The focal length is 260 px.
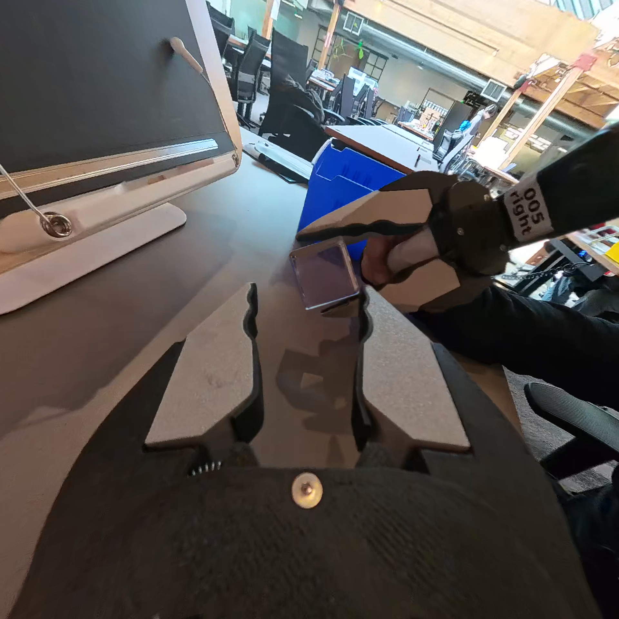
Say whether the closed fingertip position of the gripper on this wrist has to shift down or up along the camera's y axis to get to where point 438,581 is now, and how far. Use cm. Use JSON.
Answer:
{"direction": "down", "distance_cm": 5.6}

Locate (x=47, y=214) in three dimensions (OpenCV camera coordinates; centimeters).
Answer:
(-12.0, -4.3, 11.9)

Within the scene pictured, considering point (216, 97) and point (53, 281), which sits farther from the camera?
point (216, 97)

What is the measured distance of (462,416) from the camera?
68 millimetres

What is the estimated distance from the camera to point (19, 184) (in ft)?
0.390

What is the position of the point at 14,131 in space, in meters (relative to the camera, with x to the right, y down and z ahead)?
(-0.135, -0.081, 0.119)

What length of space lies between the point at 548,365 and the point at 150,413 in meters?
0.414

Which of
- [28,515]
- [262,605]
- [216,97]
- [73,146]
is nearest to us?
[262,605]

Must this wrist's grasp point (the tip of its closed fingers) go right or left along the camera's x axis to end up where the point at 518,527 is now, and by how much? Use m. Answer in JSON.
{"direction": "right", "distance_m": 0.039}

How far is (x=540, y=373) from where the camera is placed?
0.325m

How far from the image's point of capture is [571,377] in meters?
0.314

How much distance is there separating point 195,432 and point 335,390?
171mm

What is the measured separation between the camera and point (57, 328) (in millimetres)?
179

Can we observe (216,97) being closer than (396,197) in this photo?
No

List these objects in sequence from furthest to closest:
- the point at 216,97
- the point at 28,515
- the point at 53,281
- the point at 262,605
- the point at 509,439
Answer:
the point at 216,97, the point at 53,281, the point at 28,515, the point at 509,439, the point at 262,605

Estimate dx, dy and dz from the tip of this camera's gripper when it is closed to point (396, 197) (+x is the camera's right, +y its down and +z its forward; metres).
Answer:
(0.059, -0.060, 0.022)

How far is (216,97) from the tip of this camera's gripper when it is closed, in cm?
25.2

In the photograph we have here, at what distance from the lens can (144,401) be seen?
0.071 metres

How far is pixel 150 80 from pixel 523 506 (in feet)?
0.968

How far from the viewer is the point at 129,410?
0.069 meters

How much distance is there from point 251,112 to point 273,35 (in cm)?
252.2

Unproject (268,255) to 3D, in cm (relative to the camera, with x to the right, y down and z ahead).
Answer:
(-5.3, -7.0, 33.2)

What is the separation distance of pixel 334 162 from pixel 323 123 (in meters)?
1.710

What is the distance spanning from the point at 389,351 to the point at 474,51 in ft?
24.994

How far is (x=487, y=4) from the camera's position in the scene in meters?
4.525

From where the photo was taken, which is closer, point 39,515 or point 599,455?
point 39,515

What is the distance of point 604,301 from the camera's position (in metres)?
1.681
